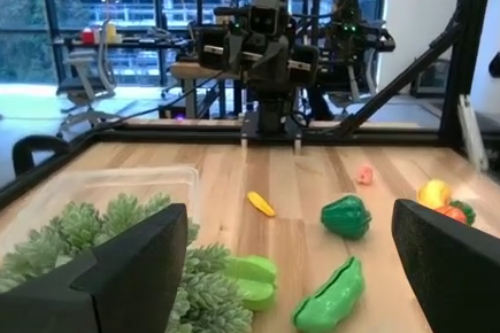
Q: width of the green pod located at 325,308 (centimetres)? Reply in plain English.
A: It measures about 2.9 centimetres.
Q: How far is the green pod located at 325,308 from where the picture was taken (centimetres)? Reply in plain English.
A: 29.8 centimetres.
